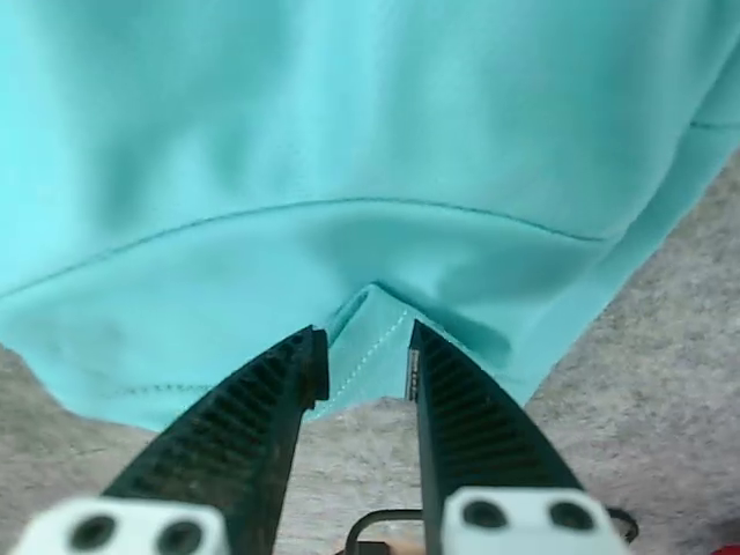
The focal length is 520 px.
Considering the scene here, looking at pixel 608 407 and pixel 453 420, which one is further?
pixel 608 407

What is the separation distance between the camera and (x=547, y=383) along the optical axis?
159mm

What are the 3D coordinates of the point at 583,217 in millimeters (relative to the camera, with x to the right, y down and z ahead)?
(43, -11, 104)

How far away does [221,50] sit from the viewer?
0.287 ft

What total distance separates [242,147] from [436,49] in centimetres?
3.9

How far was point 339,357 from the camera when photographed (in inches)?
5.20

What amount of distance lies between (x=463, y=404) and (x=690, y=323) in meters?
0.079

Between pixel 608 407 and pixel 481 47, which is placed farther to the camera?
pixel 608 407

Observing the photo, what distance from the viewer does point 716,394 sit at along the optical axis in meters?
0.162

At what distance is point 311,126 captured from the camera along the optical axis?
9.7 centimetres

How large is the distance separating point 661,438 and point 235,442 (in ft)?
0.506

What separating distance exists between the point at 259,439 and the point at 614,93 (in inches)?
3.37

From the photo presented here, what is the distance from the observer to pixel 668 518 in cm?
22.4

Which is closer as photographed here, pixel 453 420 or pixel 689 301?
pixel 453 420

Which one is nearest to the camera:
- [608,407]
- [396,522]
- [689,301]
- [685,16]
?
[685,16]

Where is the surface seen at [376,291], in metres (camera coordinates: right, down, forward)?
(0.003, 0.005, 0.122)

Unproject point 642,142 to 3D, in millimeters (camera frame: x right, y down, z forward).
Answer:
(49, -23, 93)

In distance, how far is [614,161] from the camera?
0.097 m

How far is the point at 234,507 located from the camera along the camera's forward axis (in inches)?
3.14

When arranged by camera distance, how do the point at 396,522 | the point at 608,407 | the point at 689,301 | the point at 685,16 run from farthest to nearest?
the point at 396,522 > the point at 608,407 > the point at 689,301 > the point at 685,16

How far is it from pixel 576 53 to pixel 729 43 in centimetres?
2.4

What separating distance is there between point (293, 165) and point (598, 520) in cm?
7.7

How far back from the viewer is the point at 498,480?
85 mm
